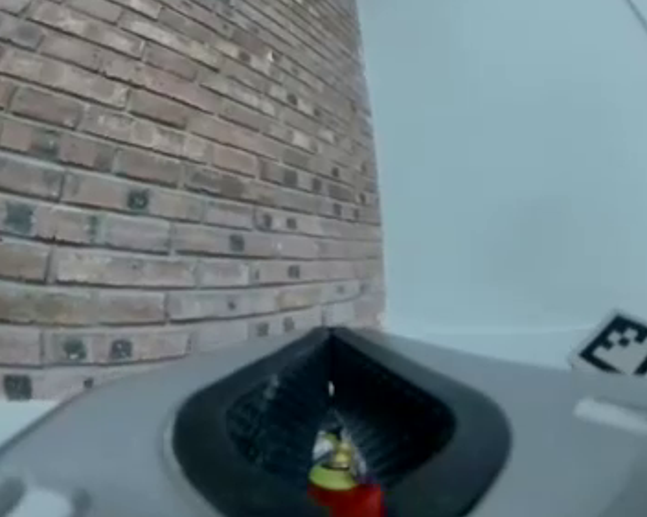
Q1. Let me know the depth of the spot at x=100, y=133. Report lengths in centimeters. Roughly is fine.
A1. Roughly 33 cm from the viewpoint.

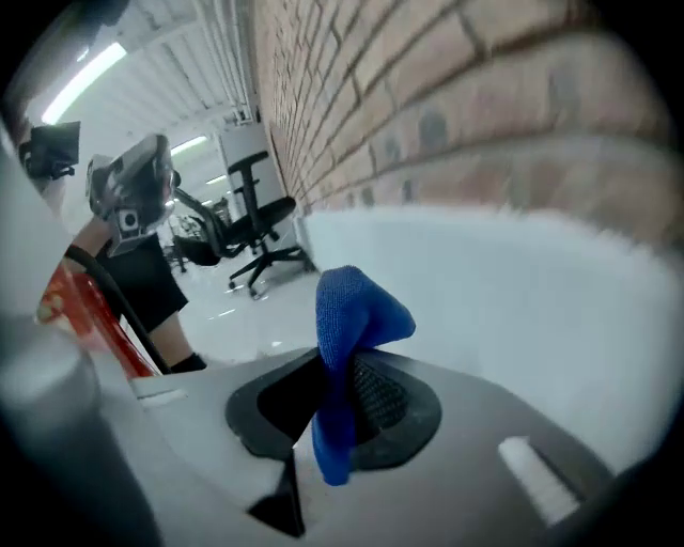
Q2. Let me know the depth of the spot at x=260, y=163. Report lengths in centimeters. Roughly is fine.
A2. Roughly 141 cm from the viewpoint.

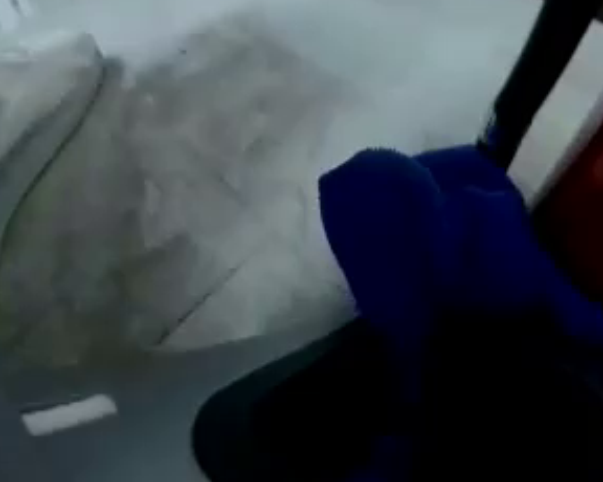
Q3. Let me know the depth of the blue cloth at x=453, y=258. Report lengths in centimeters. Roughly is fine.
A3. Roughly 9 cm from the viewpoint.

